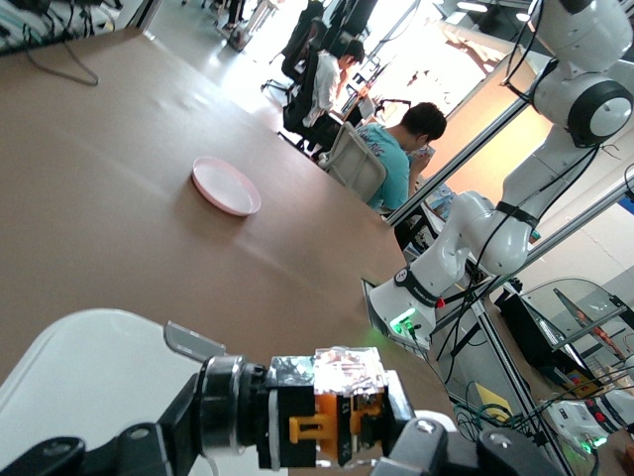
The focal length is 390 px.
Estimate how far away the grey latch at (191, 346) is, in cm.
22.5
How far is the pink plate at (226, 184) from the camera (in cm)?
91.2
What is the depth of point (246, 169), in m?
1.125
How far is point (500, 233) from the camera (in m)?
0.845
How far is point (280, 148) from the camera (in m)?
1.461
